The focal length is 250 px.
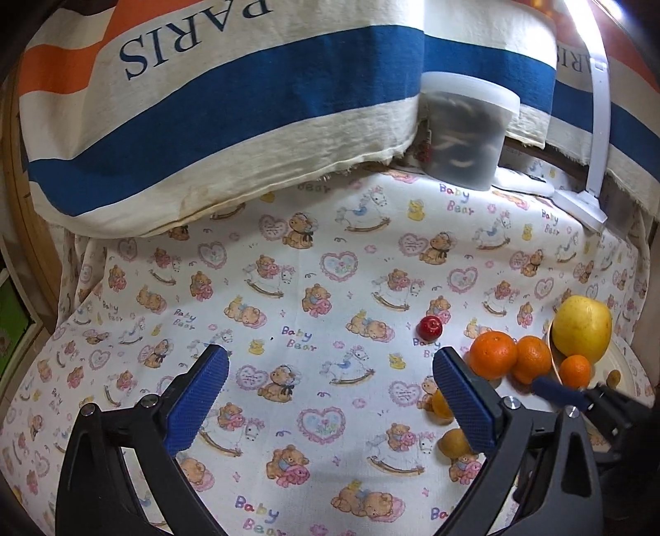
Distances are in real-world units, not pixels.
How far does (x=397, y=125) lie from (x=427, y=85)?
2.68 inches

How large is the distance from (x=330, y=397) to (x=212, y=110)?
23.8 centimetres

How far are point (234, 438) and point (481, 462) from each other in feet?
0.64

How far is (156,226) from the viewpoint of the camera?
0.551 ft

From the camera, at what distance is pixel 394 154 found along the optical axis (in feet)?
0.61

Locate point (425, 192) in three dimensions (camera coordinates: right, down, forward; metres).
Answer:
(0.084, -0.072, 0.200)

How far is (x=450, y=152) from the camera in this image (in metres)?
0.20

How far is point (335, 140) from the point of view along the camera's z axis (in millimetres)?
160

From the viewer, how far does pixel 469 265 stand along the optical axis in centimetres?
23.4

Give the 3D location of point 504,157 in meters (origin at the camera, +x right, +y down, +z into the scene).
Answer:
(0.249, -0.167, 0.266)

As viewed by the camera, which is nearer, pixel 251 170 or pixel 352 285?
pixel 251 170

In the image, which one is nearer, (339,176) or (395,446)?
(395,446)

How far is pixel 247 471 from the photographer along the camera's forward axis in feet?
0.43

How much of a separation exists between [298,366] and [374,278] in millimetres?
112

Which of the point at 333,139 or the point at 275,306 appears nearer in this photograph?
the point at 333,139

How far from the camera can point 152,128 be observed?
5.27 inches

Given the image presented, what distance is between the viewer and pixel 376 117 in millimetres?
155

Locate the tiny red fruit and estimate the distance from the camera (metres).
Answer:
(429, 328), 0.234 metres
